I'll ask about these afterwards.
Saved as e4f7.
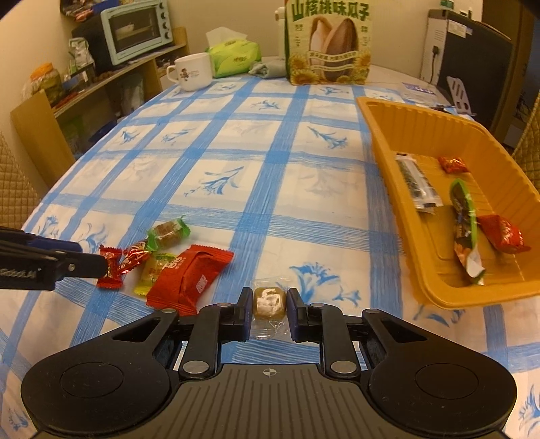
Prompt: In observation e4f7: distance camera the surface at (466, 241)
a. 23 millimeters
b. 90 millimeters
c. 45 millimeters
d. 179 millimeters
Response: d

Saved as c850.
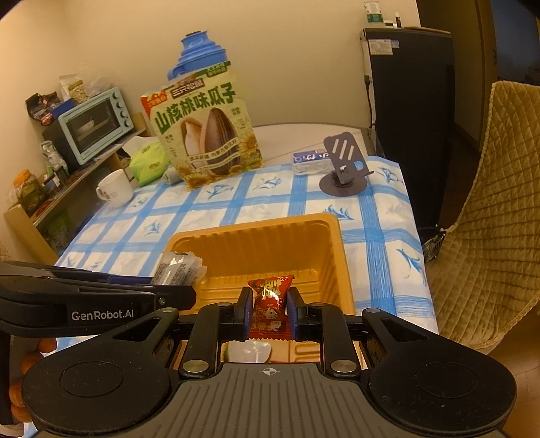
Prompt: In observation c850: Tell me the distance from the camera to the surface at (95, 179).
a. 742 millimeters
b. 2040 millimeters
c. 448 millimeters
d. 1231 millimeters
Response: d

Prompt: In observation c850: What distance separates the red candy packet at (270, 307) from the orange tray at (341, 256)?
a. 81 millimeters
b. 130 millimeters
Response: b

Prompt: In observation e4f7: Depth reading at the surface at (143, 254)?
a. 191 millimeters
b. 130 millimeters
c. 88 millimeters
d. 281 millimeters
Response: a

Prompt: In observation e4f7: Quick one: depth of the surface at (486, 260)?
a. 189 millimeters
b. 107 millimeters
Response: a

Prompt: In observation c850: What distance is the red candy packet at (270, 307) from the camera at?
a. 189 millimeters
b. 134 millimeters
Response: b

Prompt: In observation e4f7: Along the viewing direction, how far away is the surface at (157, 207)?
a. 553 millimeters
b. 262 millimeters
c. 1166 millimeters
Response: b

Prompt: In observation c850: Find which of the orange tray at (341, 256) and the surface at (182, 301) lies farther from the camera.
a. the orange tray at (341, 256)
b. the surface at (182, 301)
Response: a

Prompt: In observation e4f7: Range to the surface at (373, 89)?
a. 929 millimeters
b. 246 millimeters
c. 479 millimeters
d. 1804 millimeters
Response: c

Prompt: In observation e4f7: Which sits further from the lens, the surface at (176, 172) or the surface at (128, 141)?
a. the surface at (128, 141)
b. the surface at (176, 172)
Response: a

